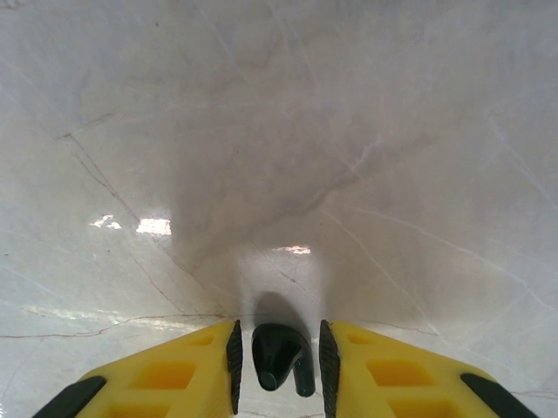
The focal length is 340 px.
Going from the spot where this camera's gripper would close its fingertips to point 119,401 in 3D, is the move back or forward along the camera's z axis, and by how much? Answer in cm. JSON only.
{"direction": "back", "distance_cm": 3.6}

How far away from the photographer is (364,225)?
0.267ft

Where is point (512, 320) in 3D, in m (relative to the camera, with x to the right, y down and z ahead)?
(0.067, 0.031, 0.095)

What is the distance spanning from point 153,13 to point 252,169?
34 mm

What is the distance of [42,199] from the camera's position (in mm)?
79

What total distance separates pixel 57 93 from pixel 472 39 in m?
0.080

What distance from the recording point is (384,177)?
0.075m

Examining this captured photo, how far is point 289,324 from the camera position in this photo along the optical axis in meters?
0.097

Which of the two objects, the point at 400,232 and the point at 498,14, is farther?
the point at 400,232

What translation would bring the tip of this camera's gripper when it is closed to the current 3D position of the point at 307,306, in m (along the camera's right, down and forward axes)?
(0.007, -0.009, 0.001)

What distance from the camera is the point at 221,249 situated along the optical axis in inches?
3.34

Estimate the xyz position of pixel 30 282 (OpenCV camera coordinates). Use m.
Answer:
(-0.065, 0.019, 0.090)

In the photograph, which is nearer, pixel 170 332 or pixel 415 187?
pixel 415 187

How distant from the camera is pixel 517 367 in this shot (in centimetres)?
10.4

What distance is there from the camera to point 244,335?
0.325ft

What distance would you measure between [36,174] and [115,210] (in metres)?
0.018

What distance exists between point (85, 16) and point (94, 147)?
25 mm

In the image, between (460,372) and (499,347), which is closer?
(460,372)

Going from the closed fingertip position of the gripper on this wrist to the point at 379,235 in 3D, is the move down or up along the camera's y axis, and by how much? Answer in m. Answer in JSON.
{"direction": "up", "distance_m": 0.029}

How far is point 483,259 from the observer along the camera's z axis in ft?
0.281

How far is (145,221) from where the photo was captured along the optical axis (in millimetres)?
81

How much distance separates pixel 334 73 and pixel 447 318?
74 mm

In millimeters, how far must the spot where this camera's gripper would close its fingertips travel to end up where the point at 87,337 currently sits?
57

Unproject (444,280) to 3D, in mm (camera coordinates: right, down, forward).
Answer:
(44, 18, 89)
